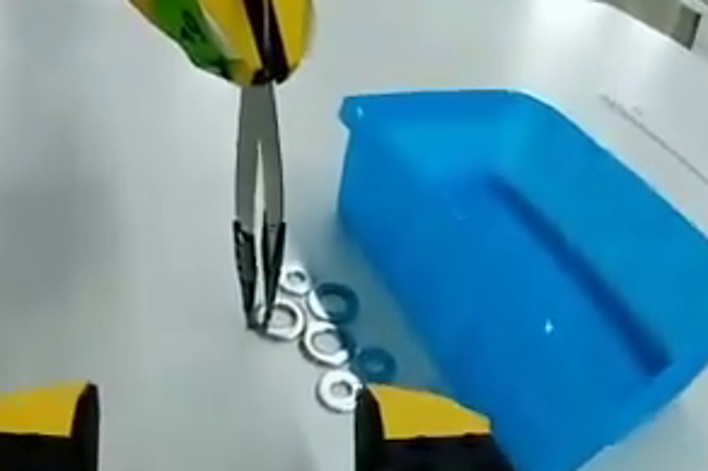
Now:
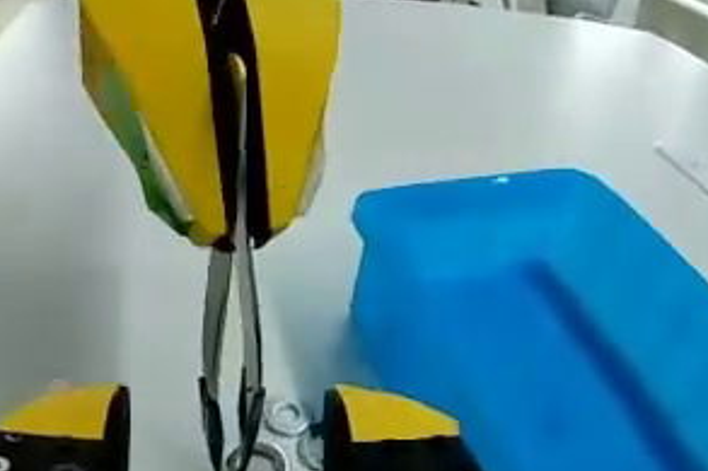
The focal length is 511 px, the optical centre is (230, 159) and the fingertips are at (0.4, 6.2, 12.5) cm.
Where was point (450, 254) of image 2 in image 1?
[425, 154]
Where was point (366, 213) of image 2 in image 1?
[350, 111]
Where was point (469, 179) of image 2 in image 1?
[439, 92]
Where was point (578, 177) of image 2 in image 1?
[531, 101]
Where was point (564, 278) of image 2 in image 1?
[523, 190]
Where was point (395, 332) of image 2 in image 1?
[379, 218]
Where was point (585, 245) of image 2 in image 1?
[539, 156]
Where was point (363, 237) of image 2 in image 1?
[349, 128]
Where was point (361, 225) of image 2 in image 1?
[347, 119]
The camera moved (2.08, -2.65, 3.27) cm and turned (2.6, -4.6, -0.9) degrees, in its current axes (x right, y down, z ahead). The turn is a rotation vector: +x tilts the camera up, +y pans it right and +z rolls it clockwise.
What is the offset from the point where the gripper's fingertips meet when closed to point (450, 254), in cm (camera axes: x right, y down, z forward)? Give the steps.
Match in image 1: (425, 154)
Lens distortion: too large to triangulate
Depth ≈ 18.5 cm
Right of the camera ≈ 8.6 cm
Down from the camera ≈ 3.7 cm
Offset = (right, down, depth) − fingertips = (8.6, 3.7, 18.5) − (0.4, 6.2, 12.5) = (8.2, -2.5, 6.0) cm
Is that point where the fingertips would close? no
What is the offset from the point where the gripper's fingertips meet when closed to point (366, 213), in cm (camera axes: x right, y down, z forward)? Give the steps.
Match in image 1: (350, 111)
Lens distortion: small
Without the rotation = (350, 111) rotated by (-2.6, 4.6, 0.9) degrees = (394, 136)
Parallax in y = 136 − 213 = -77 px
Pixels from centre = 136 − 159 = -23 px
Depth = (focal length × move down − pixels from centre × move ahead) / parallax = (511 × (-2.65) − (-23) × 3.27) / (-77) = (-1354.15 − (-75.21)) / (-77) = -1278.94 / (-77) = 16.6 cm
Right of the camera = (x − centre x) × depth / focal length = (366 − 230) × 16.6 / 511 = 4.4 cm
Down from the camera = (y − centre y) × depth / focal length = (213 − 159) × 16.6 / 511 = 1.8 cm
Offset = (right, down, depth) − fingertips = (4.4, 1.8, 16.6) − (0.4, 6.2, 12.5) = (4.0, -4.4, 4.1) cm
Is that point where the fingertips would close? no
